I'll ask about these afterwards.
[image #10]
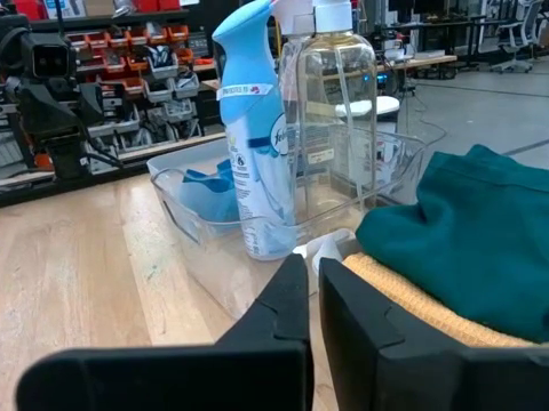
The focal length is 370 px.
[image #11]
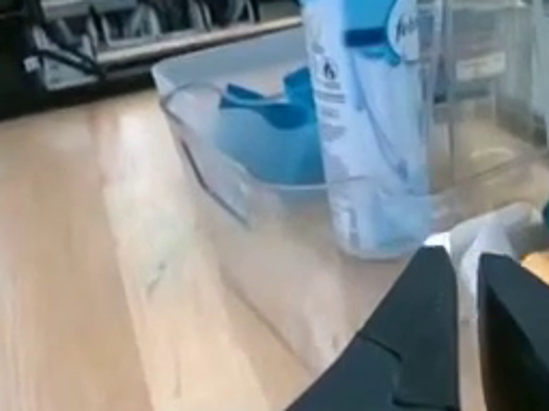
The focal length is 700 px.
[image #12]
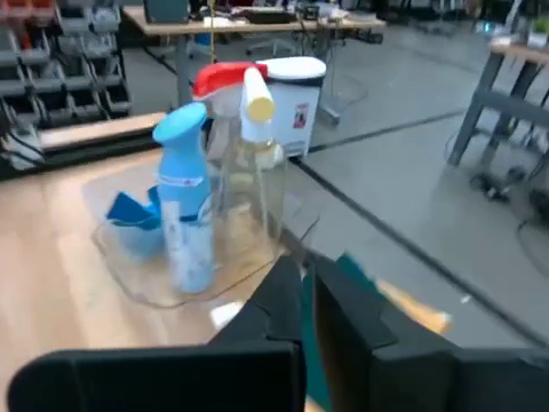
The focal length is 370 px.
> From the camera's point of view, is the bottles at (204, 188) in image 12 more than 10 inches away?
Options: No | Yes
Yes
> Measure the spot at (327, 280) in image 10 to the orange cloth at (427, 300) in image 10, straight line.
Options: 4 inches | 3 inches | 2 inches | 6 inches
6 inches
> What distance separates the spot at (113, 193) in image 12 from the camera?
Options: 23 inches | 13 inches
23 inches
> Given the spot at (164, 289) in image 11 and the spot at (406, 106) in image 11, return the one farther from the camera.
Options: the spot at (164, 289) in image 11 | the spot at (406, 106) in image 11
the spot at (164, 289) in image 11
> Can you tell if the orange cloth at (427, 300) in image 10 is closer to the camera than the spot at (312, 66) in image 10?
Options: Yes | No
Yes
